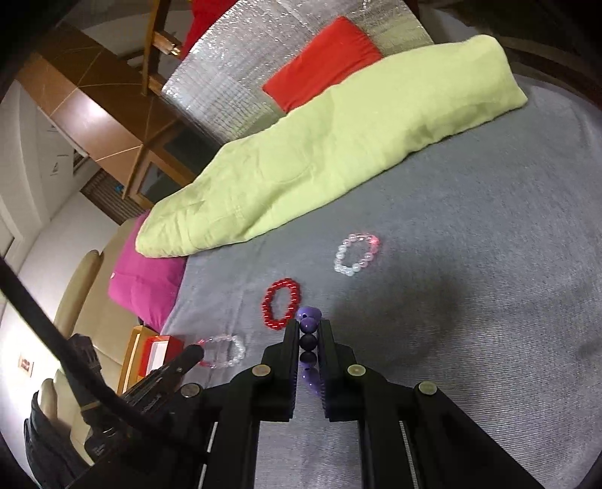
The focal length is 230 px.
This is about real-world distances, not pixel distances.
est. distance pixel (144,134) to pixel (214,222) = 0.754m
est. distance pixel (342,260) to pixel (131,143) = 1.043m
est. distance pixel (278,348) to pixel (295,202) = 0.274m
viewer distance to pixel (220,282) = 0.409m
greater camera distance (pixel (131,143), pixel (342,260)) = pixel (131,143)
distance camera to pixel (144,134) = 0.684m
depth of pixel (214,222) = 0.393m
